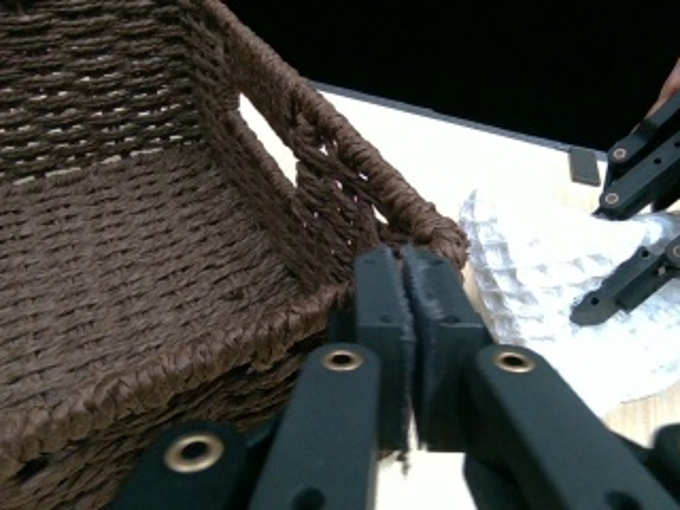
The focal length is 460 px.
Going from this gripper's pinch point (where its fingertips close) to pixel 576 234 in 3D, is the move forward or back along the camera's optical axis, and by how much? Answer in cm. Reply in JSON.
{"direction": "forward", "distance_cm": 6.7}

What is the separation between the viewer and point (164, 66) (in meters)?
0.30

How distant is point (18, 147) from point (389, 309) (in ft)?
1.01

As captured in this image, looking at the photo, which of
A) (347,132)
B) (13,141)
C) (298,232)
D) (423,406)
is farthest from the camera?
(13,141)

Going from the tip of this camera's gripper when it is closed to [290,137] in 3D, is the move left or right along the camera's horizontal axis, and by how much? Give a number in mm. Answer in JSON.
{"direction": "left", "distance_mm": 36}

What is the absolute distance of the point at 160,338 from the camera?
23.9 cm

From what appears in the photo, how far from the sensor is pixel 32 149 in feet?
0.98

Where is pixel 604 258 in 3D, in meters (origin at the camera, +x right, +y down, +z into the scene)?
(0.106, 0.001, 0.180)

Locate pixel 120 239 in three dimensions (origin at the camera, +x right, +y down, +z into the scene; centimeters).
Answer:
(-13.4, -1.0, 28.4)

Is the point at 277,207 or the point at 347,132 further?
the point at 277,207

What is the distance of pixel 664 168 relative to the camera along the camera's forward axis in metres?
0.19

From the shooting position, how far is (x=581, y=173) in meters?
0.36

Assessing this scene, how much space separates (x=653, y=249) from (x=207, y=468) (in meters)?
0.19

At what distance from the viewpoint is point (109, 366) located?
22.6cm

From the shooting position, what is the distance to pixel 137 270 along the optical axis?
0.27 meters

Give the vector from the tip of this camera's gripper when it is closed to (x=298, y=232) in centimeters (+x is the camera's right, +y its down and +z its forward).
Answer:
(-3.6, -1.8, 12.7)

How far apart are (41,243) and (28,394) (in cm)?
10.1

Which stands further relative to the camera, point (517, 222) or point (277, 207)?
point (277, 207)

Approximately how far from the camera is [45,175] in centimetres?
31.4

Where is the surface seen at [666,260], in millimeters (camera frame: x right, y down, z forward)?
(129, 2, 176)

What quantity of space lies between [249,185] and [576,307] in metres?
0.19

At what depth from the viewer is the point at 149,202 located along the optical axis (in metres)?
0.30

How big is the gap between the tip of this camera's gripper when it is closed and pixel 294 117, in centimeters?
11.2

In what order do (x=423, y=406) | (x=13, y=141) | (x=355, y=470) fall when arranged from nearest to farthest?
(x=355, y=470) < (x=423, y=406) < (x=13, y=141)

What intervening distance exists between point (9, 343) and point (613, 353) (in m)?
0.28

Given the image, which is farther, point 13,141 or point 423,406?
point 13,141

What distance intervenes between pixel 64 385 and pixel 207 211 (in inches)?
5.13
